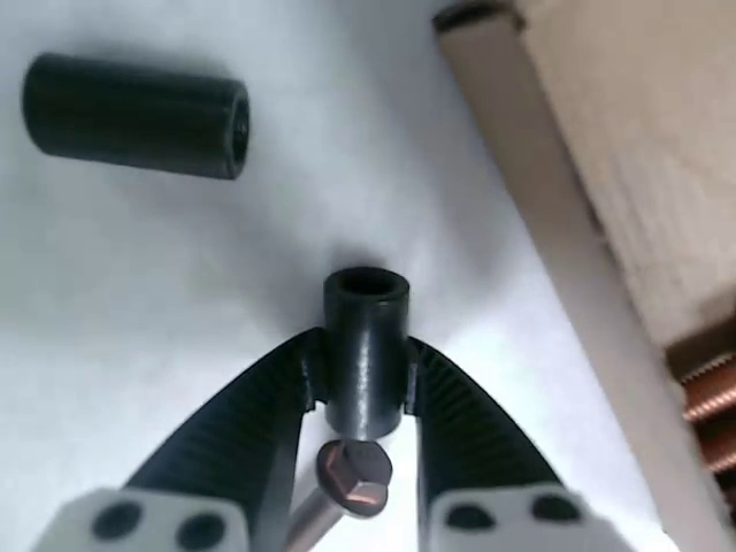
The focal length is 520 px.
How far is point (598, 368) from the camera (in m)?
0.11
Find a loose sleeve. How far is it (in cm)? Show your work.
Pixel: (136, 115)
Endpoints: (128, 165), (142, 66)
Size in the image = √((142 − 128)² + (165 − 66)²) = 100 px
Actual size ≈ 1.6 cm
Depth = focal length × actual size / size in the image = 520 × 1.6 / 100 = 8.3 cm
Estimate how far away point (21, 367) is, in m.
0.12
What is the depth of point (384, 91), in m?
0.09
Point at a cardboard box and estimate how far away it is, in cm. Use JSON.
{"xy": [541, 220], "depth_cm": 9.7}
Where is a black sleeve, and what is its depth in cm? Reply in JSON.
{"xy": [366, 312], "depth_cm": 10.2}
